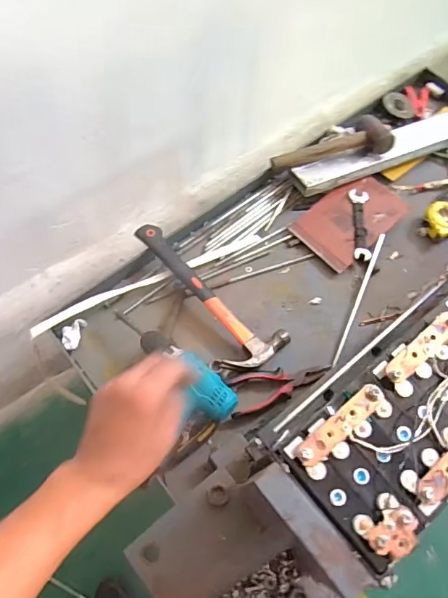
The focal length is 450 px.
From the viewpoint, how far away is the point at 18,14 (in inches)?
34.95

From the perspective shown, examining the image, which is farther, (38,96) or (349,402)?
(38,96)

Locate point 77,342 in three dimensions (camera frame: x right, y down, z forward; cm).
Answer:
(-25.2, 7.5, 77.1)

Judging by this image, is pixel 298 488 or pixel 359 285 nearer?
pixel 298 488

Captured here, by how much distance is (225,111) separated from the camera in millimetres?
1344

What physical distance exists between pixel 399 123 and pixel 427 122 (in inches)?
2.30

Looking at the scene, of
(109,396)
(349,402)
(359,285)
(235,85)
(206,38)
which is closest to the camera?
(109,396)

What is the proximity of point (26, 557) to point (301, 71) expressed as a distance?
176.4 centimetres

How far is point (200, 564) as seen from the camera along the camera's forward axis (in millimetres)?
540

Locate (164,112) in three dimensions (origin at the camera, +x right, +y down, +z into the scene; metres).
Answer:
(-0.156, -0.492, 1.202)

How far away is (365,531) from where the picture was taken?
39.9cm

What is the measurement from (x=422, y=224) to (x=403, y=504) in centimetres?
63.2

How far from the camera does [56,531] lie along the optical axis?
1.103ft

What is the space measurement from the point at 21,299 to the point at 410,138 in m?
1.134

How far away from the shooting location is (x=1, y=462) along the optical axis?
4.304ft

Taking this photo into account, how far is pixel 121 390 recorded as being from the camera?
0.393 m

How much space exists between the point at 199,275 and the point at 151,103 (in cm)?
57.2

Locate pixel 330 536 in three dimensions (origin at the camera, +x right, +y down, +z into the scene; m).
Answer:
(0.096, 0.213, 0.400)

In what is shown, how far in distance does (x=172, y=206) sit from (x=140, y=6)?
22.68 inches

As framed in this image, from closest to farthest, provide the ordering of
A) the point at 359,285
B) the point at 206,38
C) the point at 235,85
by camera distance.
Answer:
the point at 359,285 < the point at 206,38 < the point at 235,85

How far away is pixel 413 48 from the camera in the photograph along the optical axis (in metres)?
2.004

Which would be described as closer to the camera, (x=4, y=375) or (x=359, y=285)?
(x=359, y=285)

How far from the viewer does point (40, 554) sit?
1.076 feet
